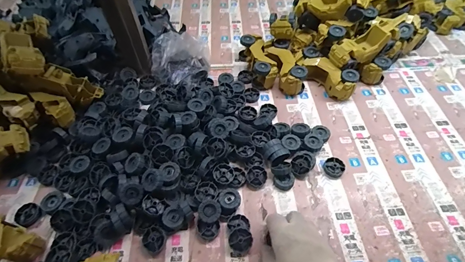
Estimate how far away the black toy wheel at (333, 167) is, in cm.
52.8
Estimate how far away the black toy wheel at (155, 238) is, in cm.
44.4
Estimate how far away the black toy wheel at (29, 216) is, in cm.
48.1
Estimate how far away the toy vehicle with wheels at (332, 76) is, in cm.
65.1
